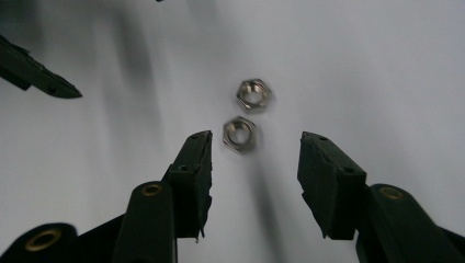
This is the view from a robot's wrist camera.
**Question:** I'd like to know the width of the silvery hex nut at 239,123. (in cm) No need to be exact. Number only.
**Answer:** 2

